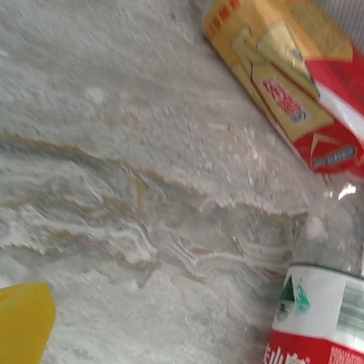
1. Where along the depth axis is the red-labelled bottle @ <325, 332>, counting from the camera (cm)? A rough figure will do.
17 cm
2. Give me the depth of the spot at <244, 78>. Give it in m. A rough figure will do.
0.22 m
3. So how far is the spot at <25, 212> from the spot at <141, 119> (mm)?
85 mm
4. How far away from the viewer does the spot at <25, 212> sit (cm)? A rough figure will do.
18 cm
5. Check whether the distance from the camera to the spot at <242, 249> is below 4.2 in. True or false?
false
